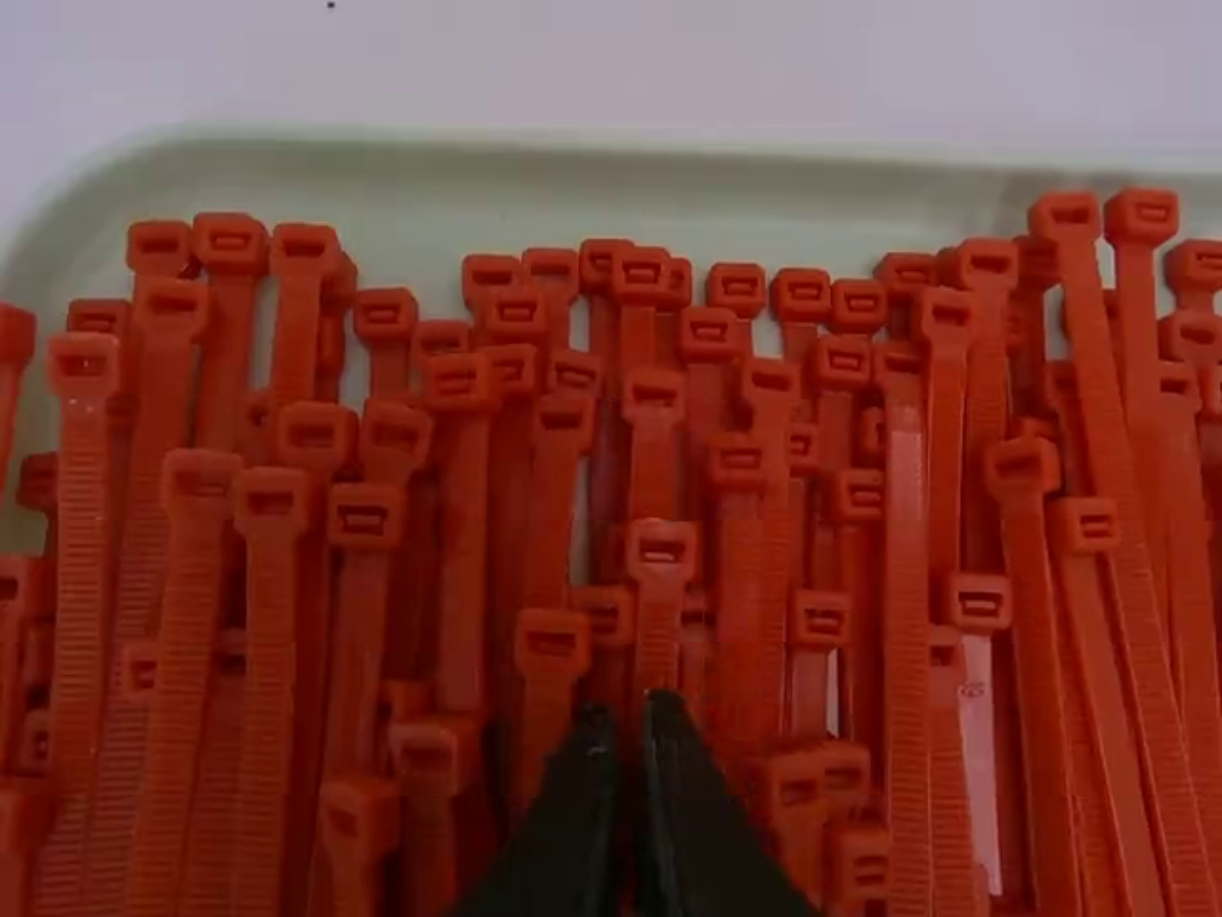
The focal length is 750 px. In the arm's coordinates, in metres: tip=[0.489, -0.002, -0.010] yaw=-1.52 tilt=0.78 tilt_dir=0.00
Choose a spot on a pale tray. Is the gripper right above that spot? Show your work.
Pale tray: pixel (573, 180)
Going straight down, the gripper lands at: (631, 736)
Gap right in the image ≈ -0.009 m
Gap up in the image ≈ 0.088 m
Image right, in the arm's axes = (cos(yaw), sin(yaw)) = (cos(-1.52), sin(-1.52)) = (0.051, -0.999)
Image up, in the arm's axes = (-sin(yaw), cos(yaw)) = (0.999, 0.051)
Move = gap right × image right + gap up × image up = -0.009 × (0.051, -0.999) + 0.088 × (0.999, 0.051) = (0.087, 0.013) m
Target = tip + move = (0.489, -0.002) + (0.087, 0.013) = (0.576, 0.011) m
Length of the move = √(0.087² + 0.013²) = 0.088 m
Lined up (within 0.02 m)? 0.088 ≥ 0.02, so no
